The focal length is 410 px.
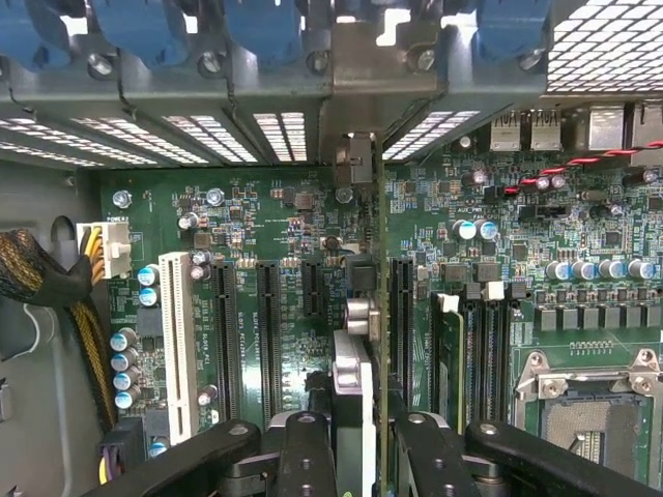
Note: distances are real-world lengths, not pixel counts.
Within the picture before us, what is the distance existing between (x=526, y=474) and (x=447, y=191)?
0.128 m

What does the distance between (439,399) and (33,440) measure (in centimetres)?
16.8

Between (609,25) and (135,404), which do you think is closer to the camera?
(609,25)

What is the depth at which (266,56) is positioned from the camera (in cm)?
7.2

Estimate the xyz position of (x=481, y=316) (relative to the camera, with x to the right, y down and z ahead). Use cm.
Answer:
(7.1, 2.9, 19.1)

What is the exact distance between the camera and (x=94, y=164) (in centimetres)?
16.1

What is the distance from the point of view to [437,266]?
19.2cm

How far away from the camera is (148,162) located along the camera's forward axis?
0.163m

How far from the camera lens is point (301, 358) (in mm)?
193

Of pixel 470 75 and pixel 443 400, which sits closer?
pixel 470 75

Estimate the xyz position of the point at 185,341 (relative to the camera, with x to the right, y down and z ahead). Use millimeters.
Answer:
(-64, 39, 180)

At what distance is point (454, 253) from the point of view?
0.192 metres

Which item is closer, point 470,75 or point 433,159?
point 470,75

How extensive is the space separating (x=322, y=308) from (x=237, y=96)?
123 mm

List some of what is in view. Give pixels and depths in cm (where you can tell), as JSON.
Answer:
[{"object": "green motherboard", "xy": [281, 250], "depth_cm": 18.8}, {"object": "gpu", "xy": [382, 343]}]

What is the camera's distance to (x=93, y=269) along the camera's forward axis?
6.09 inches

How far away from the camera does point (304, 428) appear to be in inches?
3.89

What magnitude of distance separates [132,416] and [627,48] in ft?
0.769
